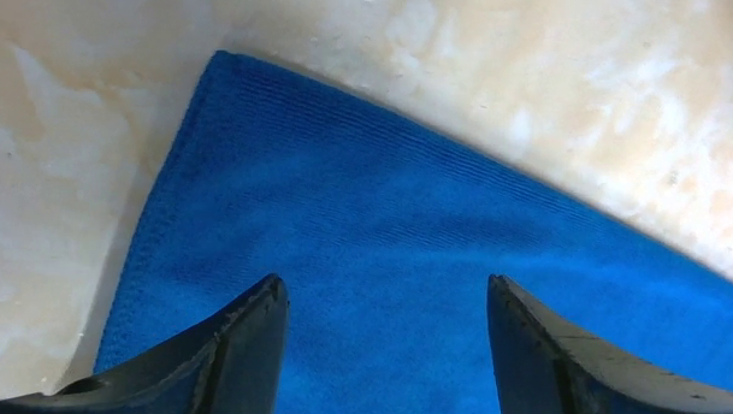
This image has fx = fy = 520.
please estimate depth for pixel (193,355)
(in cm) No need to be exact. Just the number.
9
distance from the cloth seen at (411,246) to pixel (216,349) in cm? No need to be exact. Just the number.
11
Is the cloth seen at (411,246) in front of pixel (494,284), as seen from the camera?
No
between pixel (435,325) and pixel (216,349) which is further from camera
pixel (435,325)
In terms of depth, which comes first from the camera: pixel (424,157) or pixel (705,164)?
pixel (424,157)
